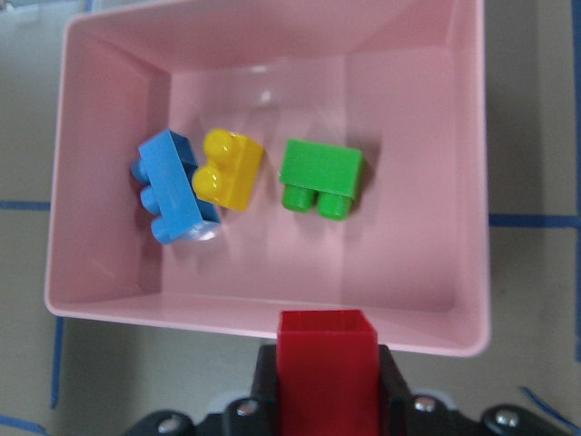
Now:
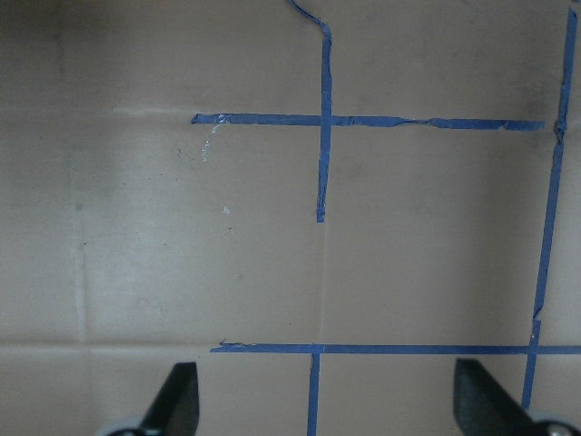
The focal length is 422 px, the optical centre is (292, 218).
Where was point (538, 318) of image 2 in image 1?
out of view
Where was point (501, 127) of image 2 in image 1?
out of view
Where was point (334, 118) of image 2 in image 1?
out of view
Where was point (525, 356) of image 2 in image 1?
out of view
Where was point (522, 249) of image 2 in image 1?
out of view
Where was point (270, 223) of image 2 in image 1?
out of view
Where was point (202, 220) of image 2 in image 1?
out of view
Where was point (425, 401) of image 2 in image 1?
out of view
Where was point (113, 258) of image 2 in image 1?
out of view
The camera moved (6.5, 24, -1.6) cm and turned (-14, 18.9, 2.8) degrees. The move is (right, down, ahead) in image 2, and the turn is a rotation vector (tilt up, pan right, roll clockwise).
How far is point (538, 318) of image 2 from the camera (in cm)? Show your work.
Match in image 1: out of view, so can't triangulate
Estimated depth ≈ 45.8 cm
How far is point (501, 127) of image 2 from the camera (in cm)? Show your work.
Match in image 1: out of view, so can't triangulate
Estimated depth ≈ 42.2 cm
